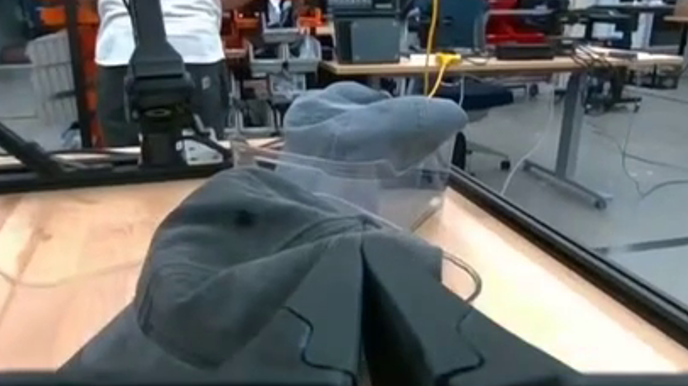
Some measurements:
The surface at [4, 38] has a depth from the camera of 477.4 cm.
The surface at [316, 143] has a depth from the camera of 53.0 cm.
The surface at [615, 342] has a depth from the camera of 41.1 cm.
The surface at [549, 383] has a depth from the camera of 4.0 cm.
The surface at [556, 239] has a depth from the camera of 55.4 cm.
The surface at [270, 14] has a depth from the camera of 313.2 cm.
